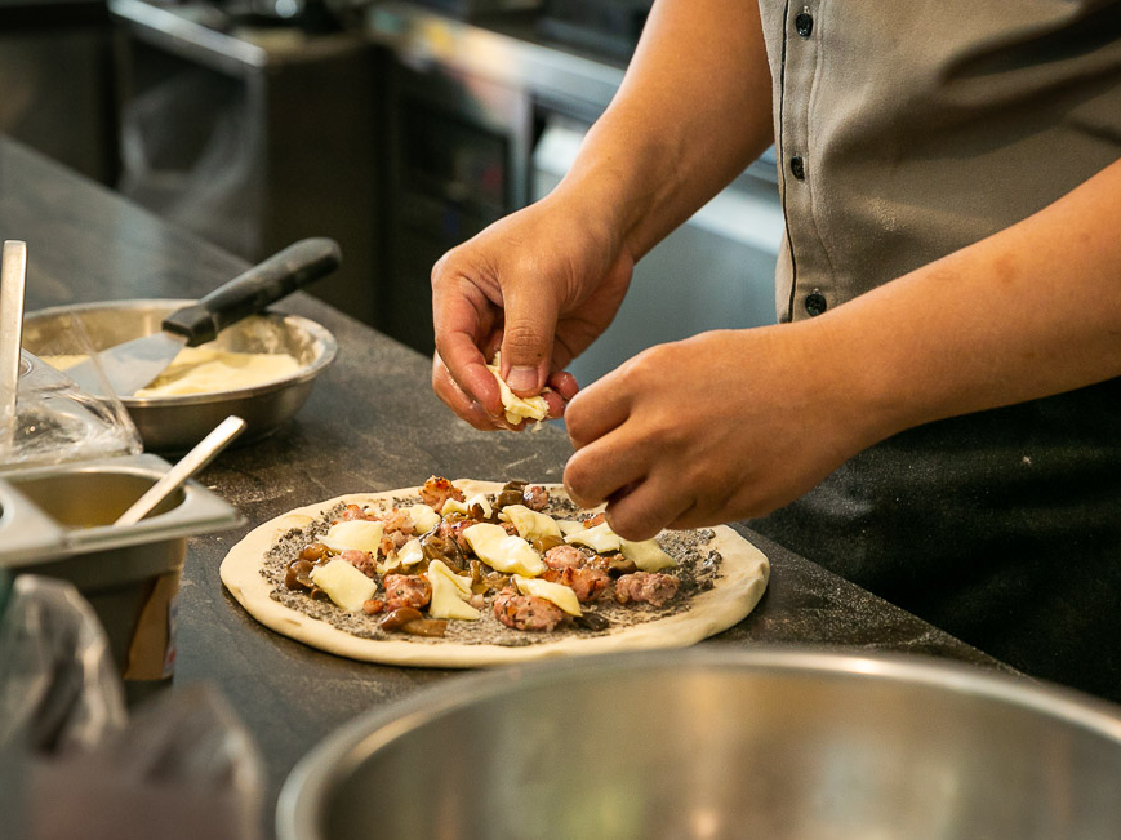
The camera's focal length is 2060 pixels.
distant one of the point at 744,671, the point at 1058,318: point at 1058,318
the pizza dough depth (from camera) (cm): 102.8
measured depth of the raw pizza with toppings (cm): 112.6
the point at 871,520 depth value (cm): 124.6
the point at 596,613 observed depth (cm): 109.3
